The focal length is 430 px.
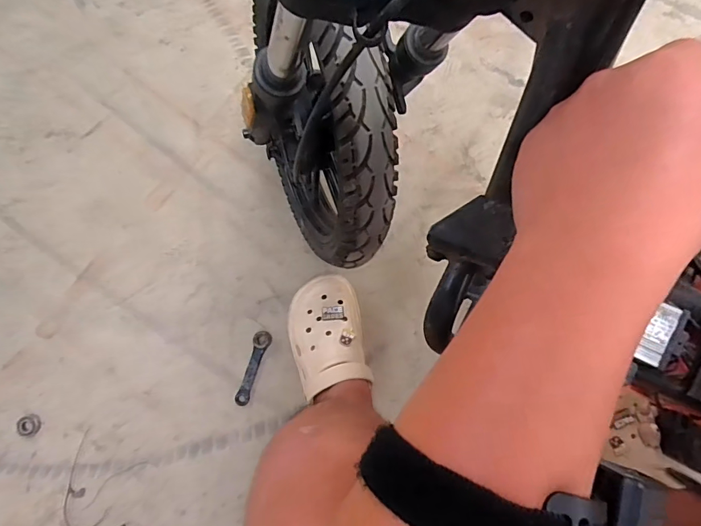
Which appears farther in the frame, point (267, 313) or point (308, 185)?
point (267, 313)

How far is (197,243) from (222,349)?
18.9 centimetres

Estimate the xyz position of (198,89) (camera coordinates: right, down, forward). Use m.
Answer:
(-0.273, -0.312, 0.778)

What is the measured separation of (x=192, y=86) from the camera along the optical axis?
0.780m

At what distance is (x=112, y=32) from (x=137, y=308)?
0.502m

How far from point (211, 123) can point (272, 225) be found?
8.52 inches

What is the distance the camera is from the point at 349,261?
52.1cm

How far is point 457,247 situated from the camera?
26.9cm

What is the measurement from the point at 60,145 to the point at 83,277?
248 mm

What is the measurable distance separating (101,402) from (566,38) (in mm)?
795

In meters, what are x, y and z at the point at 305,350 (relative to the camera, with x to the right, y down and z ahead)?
(-0.070, 0.135, 0.666)

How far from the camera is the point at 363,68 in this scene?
1.237ft

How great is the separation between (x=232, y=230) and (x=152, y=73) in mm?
325

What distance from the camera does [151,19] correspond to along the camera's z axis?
31.26 inches

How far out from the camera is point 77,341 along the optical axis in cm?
72.7

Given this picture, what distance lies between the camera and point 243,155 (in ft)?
2.489

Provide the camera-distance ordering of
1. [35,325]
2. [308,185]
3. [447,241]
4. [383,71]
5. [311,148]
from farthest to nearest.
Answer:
1. [35,325]
2. [308,185]
3. [311,148]
4. [383,71]
5. [447,241]

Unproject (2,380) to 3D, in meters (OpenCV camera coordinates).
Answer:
(-0.599, 0.202, 0.748)

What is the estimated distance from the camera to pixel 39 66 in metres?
0.784

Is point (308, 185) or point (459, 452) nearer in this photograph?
point (459, 452)

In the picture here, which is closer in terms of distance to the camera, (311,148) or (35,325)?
(311,148)

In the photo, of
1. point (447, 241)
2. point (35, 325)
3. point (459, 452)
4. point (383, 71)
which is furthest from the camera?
point (35, 325)

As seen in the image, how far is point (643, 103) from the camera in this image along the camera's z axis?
0.171 meters
